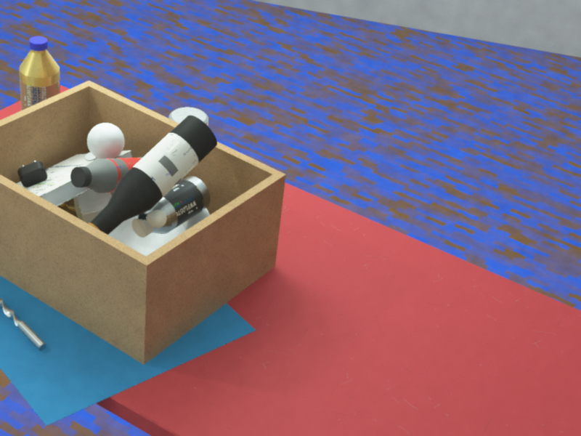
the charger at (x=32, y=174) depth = 1.56 m
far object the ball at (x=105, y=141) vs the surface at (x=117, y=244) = the ball at (x=105, y=141)
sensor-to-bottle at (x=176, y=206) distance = 1.51 m
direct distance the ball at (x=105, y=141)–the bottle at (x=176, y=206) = 0.17 m
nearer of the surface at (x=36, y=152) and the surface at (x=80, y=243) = the surface at (x=80, y=243)
